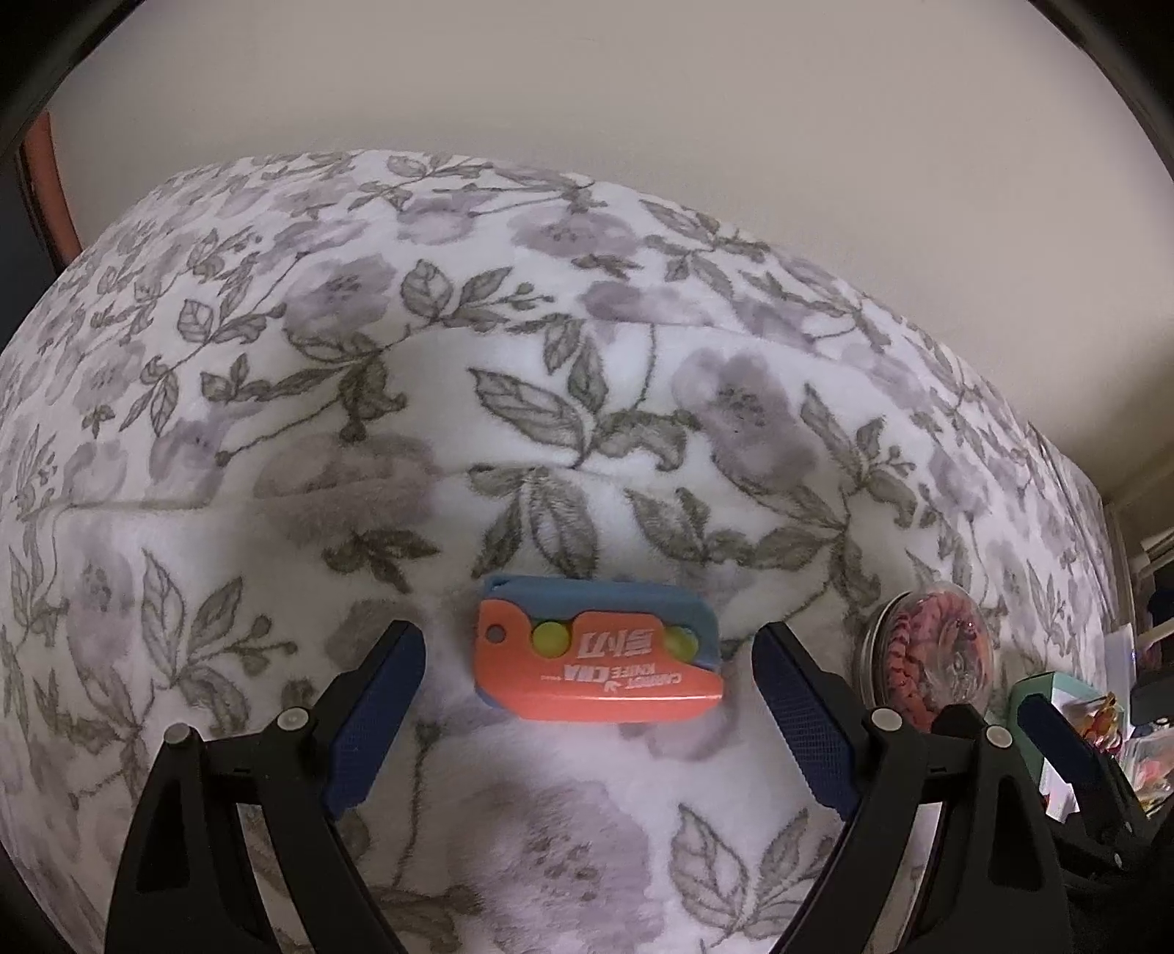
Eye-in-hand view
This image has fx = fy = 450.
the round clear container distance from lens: 127 millimeters
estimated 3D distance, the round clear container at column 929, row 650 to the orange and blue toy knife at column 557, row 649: 139 millimeters
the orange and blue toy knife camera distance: 114 millimeters
